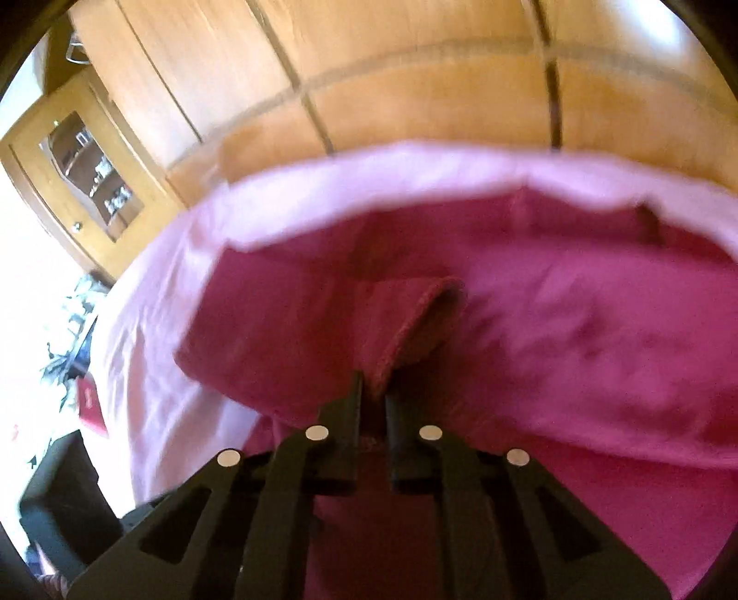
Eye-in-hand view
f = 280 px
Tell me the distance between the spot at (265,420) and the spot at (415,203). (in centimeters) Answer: 21.1
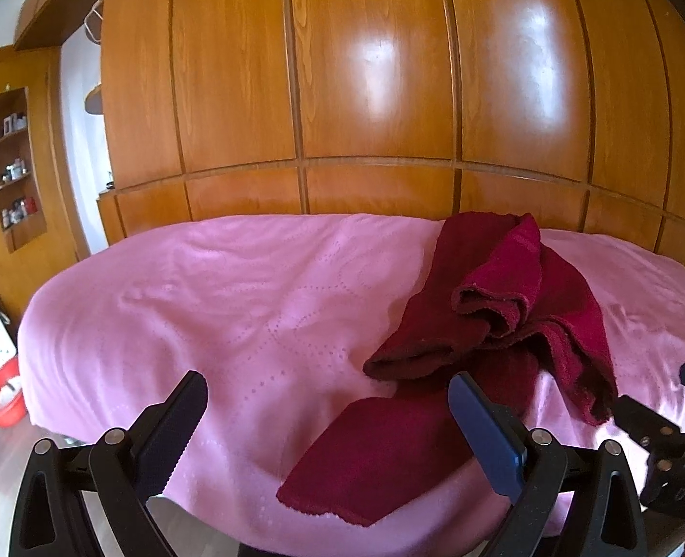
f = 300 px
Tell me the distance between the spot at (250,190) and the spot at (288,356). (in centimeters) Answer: 62.5
